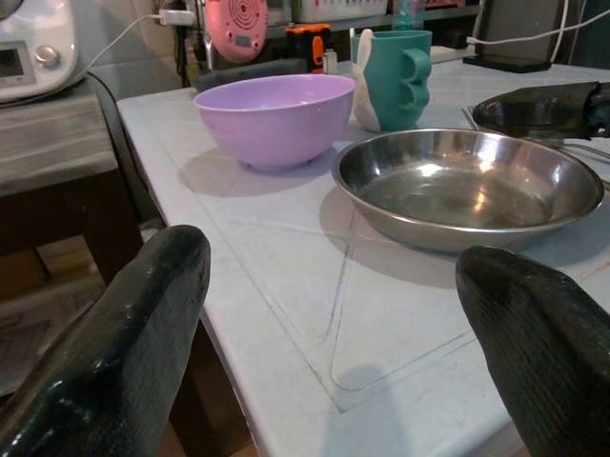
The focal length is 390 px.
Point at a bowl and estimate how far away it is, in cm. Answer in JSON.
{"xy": [274, 121], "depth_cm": 29.8}
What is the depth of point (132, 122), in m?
0.547
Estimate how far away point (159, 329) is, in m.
0.067
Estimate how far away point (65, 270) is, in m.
0.967
